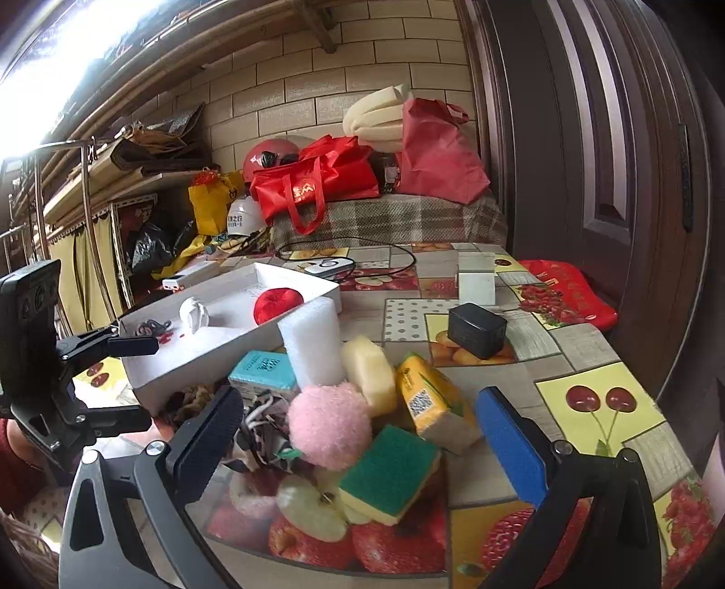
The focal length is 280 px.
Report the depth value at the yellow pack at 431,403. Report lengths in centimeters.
16.3 centimeters
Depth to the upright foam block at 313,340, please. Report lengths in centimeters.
21.5 centimeters
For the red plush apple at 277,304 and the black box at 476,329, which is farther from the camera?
the red plush apple
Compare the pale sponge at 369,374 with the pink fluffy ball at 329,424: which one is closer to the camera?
the pink fluffy ball
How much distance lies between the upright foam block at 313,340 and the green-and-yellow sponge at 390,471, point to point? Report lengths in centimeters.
11.4 centimeters
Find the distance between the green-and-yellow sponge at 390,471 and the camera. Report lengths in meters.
0.145 meters
